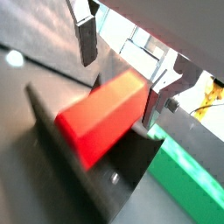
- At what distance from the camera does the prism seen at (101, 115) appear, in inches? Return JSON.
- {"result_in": 4.8}
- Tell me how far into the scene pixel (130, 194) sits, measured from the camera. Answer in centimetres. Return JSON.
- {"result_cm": 17.3}
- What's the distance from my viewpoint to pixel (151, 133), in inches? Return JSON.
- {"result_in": 12.1}
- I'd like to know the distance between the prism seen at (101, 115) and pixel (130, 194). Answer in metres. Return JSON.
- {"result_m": 0.098}
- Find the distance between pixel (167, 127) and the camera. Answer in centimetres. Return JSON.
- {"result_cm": 56.4}
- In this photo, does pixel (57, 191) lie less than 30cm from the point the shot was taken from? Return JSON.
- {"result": true}
